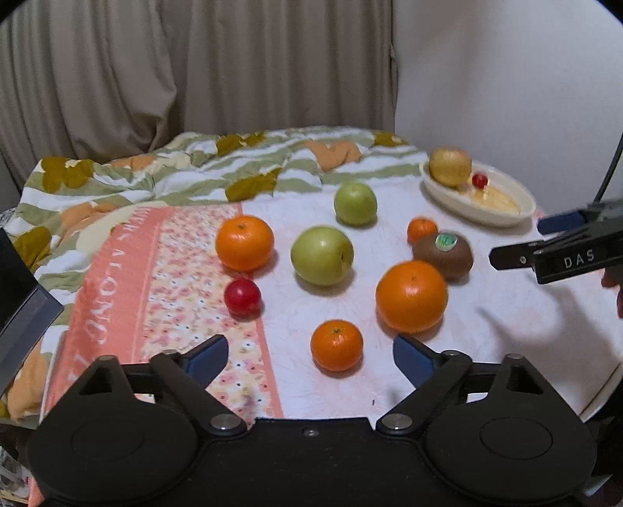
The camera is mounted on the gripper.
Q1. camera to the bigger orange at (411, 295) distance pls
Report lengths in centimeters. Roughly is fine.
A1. Somewhere near 20 cm.

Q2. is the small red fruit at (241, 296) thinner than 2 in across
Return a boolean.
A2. true

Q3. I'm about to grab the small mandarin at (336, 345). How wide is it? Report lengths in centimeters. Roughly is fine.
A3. Approximately 4 cm.

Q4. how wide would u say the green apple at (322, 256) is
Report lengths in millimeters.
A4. 55 mm wide.

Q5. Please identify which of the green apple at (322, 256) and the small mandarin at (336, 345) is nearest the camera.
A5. Looks like the small mandarin.

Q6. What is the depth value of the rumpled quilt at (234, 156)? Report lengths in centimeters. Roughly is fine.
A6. I'd say 99 cm.

